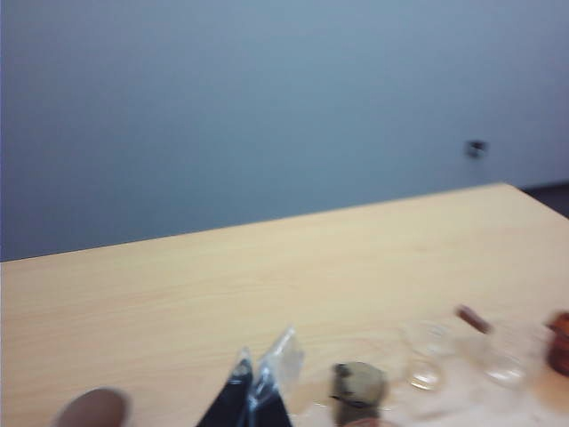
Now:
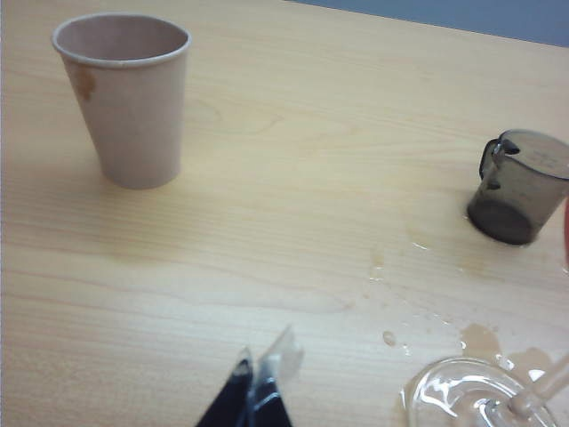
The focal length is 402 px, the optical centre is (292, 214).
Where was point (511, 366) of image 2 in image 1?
out of view
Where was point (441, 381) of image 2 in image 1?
out of view
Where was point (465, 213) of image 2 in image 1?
[331, 422]
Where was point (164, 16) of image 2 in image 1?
[87, 298]
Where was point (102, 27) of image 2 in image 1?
[66, 410]
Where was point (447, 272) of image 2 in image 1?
out of view
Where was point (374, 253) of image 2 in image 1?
out of view
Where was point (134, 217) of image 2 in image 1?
out of view
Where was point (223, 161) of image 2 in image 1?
out of view
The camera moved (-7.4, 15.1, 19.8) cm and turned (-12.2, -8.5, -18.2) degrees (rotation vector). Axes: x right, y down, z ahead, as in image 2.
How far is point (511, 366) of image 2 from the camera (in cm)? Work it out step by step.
Match in image 1: out of view, so can't triangulate
Depth ≈ 21.5 cm
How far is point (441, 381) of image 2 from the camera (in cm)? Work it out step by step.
Match in image 1: out of view, so can't triangulate
Depth ≈ 20.3 cm
